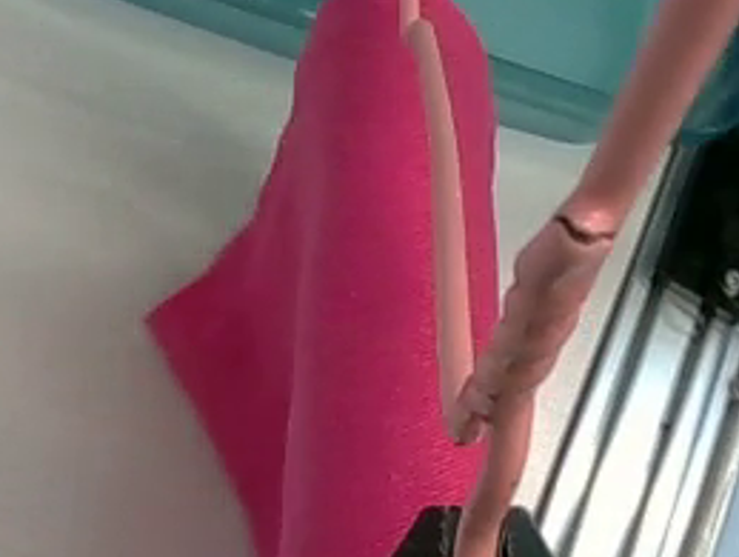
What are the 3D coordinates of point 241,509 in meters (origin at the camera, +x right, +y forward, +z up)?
(-0.053, 0.464, -0.097)

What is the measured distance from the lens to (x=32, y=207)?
0.474 metres

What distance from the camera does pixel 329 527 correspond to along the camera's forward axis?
230 millimetres

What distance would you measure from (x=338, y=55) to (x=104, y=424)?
0.744ft

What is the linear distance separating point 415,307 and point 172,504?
24.2cm

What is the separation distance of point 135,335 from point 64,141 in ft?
0.285

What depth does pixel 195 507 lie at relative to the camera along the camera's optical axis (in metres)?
0.460

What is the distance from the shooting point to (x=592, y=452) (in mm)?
523

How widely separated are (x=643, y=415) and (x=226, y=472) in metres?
0.207

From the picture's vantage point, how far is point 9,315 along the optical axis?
45.9 cm

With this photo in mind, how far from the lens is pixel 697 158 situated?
577mm

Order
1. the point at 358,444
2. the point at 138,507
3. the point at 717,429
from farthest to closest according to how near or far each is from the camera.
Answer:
the point at 717,429, the point at 138,507, the point at 358,444

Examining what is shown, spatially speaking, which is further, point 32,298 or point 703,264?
point 703,264

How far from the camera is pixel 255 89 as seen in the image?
519 mm

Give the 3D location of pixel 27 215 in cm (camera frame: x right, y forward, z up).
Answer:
(-13.9, 47.2, 2.4)

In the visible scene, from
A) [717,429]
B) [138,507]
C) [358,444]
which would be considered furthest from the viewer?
[717,429]

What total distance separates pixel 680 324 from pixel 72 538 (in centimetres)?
30.8

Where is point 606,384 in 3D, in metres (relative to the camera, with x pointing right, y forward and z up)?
(0.116, 0.536, -0.052)

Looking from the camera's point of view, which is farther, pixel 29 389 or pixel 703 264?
pixel 703 264

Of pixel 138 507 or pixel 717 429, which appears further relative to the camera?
pixel 717 429

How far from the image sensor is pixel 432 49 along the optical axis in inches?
10.91

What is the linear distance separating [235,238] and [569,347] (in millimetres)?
174

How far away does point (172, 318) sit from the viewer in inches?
18.44
